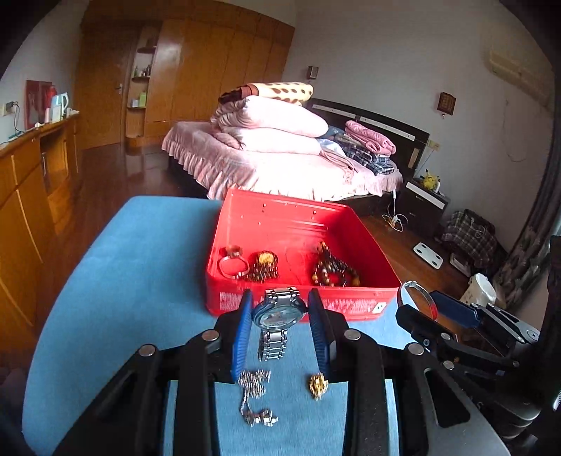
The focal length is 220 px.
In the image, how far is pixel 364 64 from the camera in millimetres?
2002

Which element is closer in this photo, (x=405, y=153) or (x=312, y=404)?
(x=312, y=404)

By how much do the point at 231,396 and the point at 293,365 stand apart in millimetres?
76

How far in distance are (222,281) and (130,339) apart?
132mm

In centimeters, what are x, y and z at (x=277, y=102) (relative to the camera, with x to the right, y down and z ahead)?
(-1.7, -74.7, 101.6)

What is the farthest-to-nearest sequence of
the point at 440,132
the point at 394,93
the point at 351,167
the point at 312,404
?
the point at 394,93 → the point at 440,132 → the point at 351,167 → the point at 312,404

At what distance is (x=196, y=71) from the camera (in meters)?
2.262

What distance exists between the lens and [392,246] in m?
1.550

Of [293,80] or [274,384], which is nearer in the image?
[274,384]

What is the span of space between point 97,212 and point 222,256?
146.5cm

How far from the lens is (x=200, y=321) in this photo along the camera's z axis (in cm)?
22.5

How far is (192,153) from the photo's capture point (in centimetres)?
136.6

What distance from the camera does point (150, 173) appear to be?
71.29 inches

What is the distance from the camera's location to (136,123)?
233.5 centimetres

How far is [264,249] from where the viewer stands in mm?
361

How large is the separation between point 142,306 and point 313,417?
230 millimetres

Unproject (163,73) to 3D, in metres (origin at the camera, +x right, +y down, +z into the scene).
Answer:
(-1.628, -2.306, 1.985)
